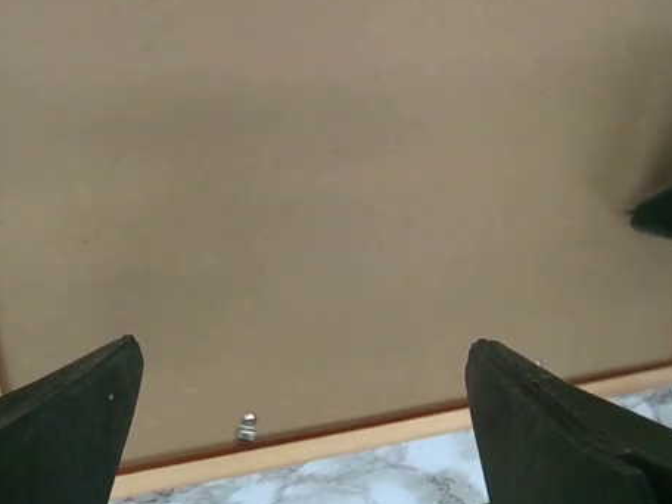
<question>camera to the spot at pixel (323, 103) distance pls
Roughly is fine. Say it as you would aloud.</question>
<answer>Twenty-nine centimetres</answer>
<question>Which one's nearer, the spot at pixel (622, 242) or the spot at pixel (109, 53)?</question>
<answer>The spot at pixel (109, 53)</answer>
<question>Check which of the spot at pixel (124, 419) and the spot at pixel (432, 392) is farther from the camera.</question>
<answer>The spot at pixel (432, 392)</answer>
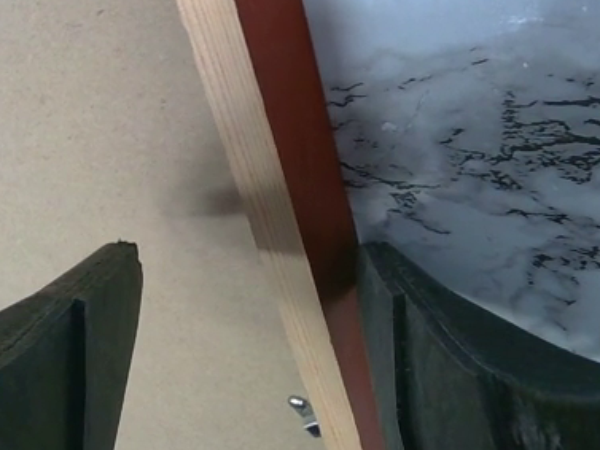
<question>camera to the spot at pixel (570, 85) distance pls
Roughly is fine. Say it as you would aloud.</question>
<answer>Ten centimetres</answer>
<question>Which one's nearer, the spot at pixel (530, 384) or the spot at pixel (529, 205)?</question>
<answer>The spot at pixel (530, 384)</answer>
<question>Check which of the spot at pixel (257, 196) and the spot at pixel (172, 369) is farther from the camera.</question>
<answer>The spot at pixel (172, 369)</answer>
